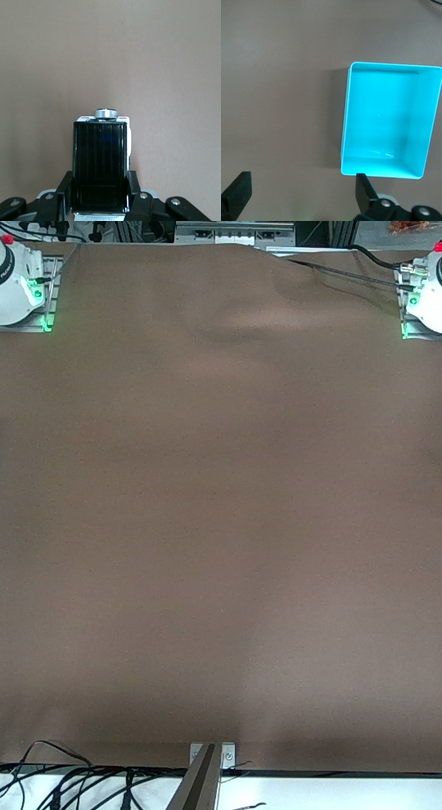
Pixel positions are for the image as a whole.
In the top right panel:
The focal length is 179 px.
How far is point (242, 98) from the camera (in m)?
0.579
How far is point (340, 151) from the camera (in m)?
0.612
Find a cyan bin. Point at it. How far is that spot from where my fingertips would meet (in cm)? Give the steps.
Where the fingertips would meet: pixel (305, 176), depth ≈ 16.4 cm
Cyan bin: pixel (389, 65), depth ≈ 45.6 cm
Forward = object depth − fingertip depth = 45.6 − 16.4 = 29.2 cm
Right of the fingertips ≈ 19.8 cm
Down from the fingertips ≈ -17.8 cm
Total distance = √(forward² + right² + down²) = √(29.2² + 19.8² + (-17.8)²) = 39.5 cm
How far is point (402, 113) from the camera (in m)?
0.581
